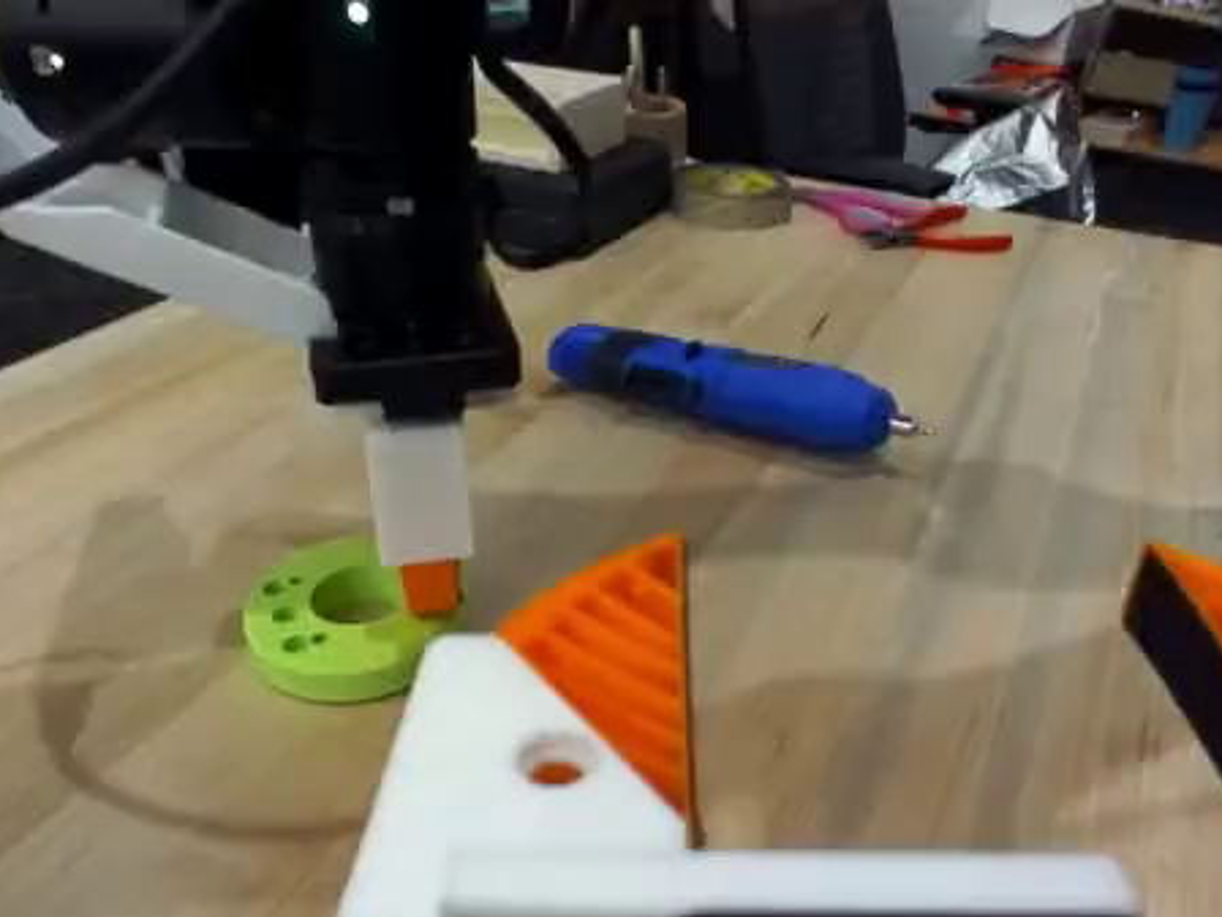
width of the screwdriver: 4.5 centimetres.
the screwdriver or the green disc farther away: The screwdriver.
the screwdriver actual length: 21.9 centimetres.
